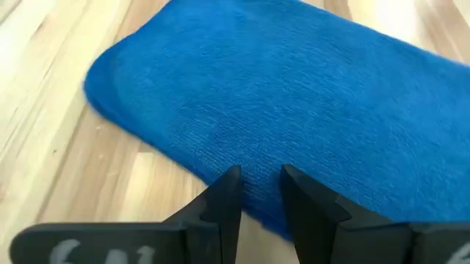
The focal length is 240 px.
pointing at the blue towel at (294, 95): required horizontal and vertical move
You'd go 22 mm to the right and 31 mm up.

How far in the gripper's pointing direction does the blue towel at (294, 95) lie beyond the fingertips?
The blue towel at (294, 95) is 34 mm ahead.

